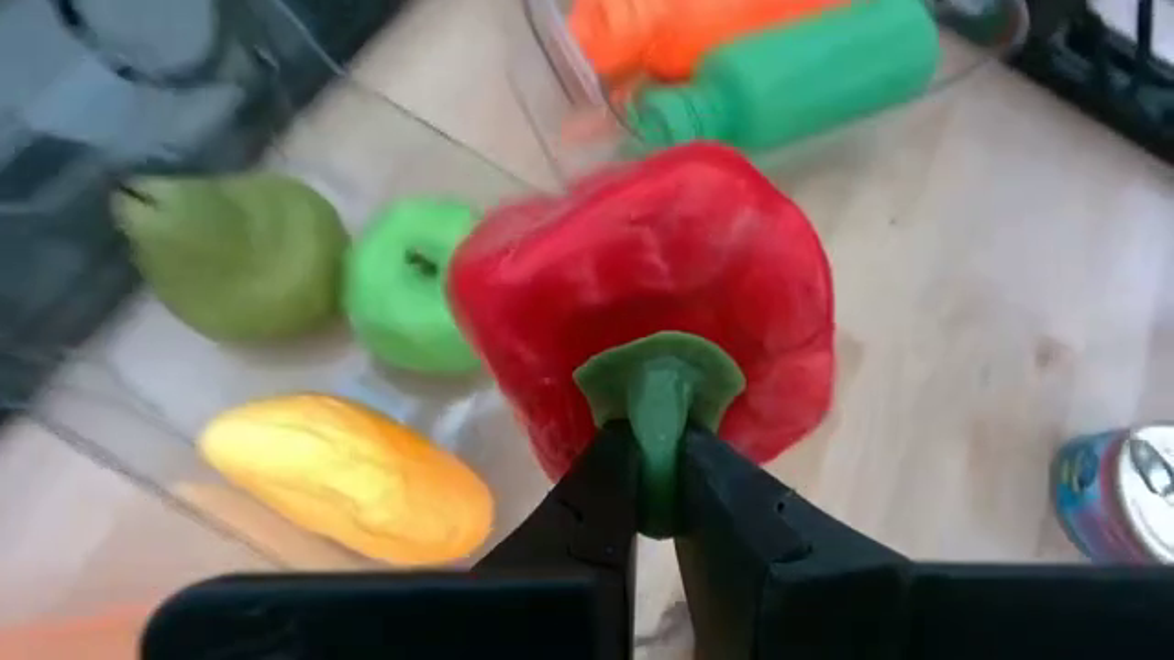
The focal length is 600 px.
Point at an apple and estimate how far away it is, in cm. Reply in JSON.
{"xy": [406, 329], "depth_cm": 23.9}
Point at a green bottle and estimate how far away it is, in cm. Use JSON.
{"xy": [813, 74], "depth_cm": 31.4}
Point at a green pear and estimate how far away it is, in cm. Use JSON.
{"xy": [239, 237], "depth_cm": 23.0}
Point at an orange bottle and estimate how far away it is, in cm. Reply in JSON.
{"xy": [650, 37], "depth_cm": 32.2}
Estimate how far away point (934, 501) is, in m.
0.332
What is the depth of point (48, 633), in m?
0.235
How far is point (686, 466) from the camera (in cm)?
8.5
